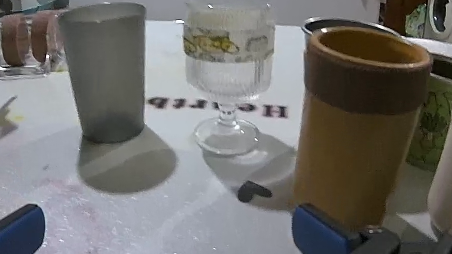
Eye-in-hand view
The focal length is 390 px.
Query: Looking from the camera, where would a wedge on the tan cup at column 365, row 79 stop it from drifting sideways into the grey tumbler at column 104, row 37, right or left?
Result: left
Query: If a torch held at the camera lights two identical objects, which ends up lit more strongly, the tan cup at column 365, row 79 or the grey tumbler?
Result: the tan cup
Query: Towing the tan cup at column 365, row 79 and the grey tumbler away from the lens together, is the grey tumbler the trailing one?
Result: no
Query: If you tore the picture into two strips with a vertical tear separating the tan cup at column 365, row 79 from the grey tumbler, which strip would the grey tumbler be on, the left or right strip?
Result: left
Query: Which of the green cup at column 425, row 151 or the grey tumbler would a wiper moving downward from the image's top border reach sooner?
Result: the grey tumbler
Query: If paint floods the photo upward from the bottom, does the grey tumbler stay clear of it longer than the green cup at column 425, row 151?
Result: yes
